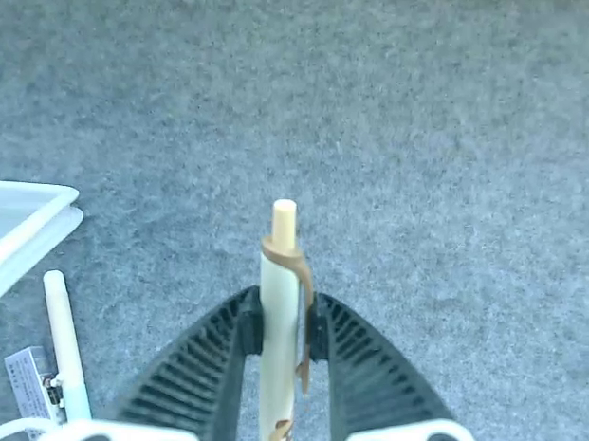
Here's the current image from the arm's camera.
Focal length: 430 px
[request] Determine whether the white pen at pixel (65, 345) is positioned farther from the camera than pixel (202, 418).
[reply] yes
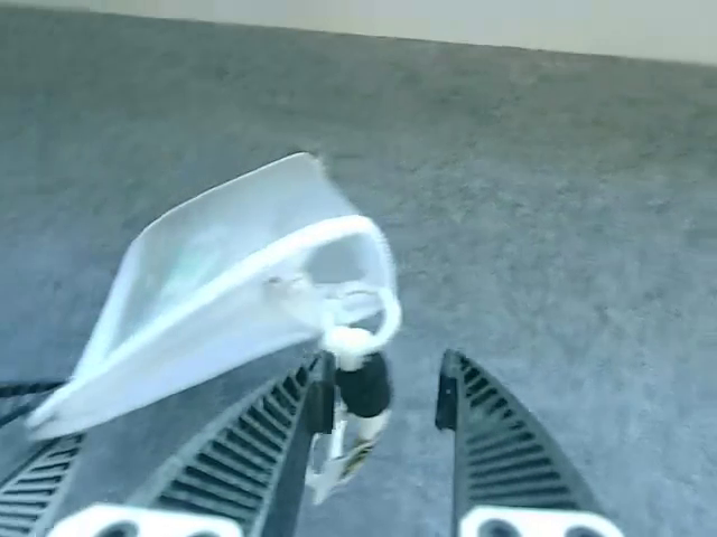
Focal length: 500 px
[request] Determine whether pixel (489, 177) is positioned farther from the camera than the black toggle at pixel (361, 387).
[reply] yes
